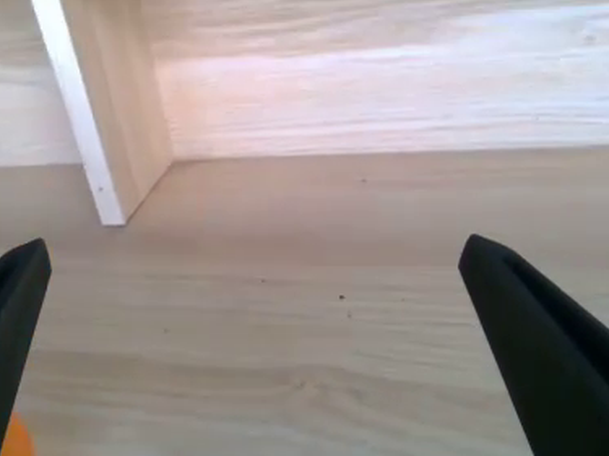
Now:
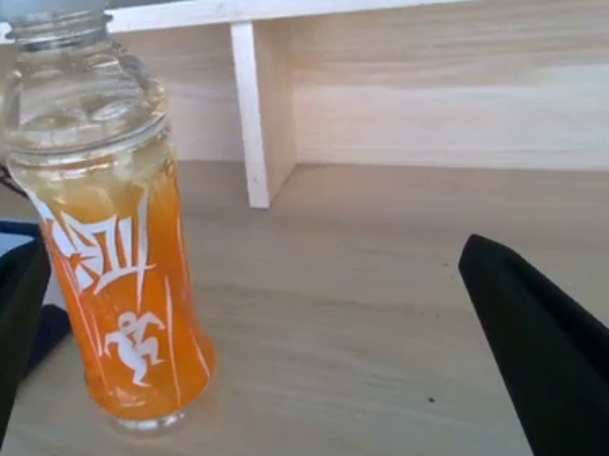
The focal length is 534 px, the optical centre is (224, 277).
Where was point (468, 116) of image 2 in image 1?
[371, 87]
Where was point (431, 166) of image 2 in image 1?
[334, 153]
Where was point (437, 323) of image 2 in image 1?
[323, 398]
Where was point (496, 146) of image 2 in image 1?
[409, 124]
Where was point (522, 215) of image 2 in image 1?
[443, 214]
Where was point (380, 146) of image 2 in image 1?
[270, 133]
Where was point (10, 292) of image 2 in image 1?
on the gripper
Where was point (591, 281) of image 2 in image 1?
hidden
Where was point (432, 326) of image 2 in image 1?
[315, 405]
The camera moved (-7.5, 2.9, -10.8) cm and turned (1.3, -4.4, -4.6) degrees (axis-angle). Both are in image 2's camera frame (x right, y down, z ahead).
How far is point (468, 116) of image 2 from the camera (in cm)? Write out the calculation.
In image 1: (371, 87)
Lens distortion: small
Without the rotation = (371, 87) rotated by (-1.3, 4.4, 4.6) degrees = (430, 110)
Disparity in x = 430 − 468 = -38 px
Pixels from centre = 430 − 224 = 206 px
Depth = (focal length × move right − pixels from centre × move ahead) ÷ disparity = (534 × (-7.5) − 206 × (-10.8)) ÷ (-38) = (-4005 − (-2224.8)) ÷ (-38) = -1780.2 ÷ (-38) = 46.8 cm
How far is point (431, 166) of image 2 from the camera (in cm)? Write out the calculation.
In image 1: (334, 153)
Lens distortion: small
Without the rotation = (334, 153) rotated by (-1.3, 4.4, 4.6) degrees = (386, 174)
Disparity in x = 386 − 431 = -45 px
Pixels from centre = 386 − 224 = 162 px
Depth = (focal length × move right − pixels from centre × move ahead) ÷ disparity = (534 × (-7.5) − 162 × (-10.8)) ÷ (-45) = (-4005 − (-1749.6)) ÷ (-45) = -2255.4 ÷ (-45) = 50.1 cm
